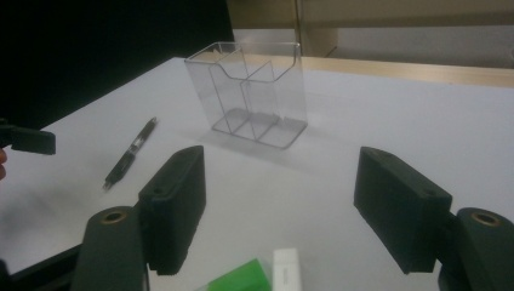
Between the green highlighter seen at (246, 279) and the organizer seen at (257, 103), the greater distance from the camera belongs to the organizer.
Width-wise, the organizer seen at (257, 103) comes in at 13.2 cm.
